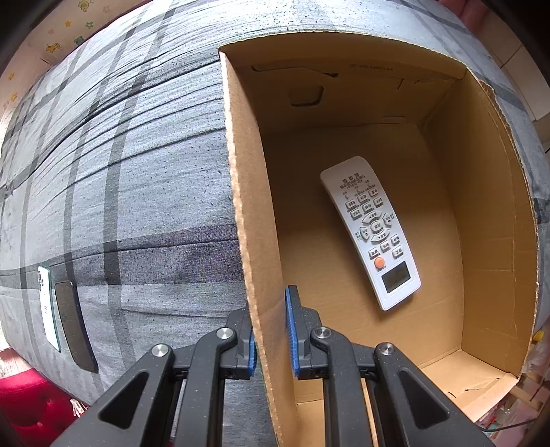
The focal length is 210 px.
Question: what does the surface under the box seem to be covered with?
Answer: it looks like grey fabric with a darker checked pattern.

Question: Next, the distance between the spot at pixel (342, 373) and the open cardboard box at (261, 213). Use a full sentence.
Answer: Going straight from the spot at pixel (342, 373) to the open cardboard box at (261, 213) covers 74 mm.

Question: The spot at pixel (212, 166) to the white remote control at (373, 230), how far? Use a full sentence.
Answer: The segment joining the spot at pixel (212, 166) and the white remote control at (373, 230) has a length of 163 mm.

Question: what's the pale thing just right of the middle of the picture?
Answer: it's a white remote control with an orange button.

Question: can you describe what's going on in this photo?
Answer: a dark two-fingered gripper is reaching in from the bottom, with one finger on each side of a cardboard box's wall. the box is open and has a white remote control in it. it's sitting on a grey checked cloth, with a couple of flat objects off to the left.

